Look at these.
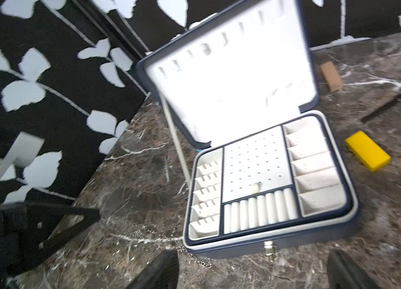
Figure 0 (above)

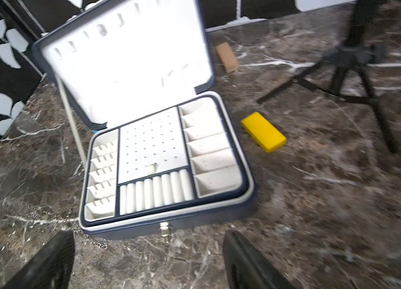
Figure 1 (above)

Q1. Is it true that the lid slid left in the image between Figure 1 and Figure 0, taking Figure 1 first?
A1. No.

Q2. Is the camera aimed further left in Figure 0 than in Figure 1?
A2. Yes.

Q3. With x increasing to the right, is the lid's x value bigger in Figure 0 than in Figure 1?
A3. Yes.

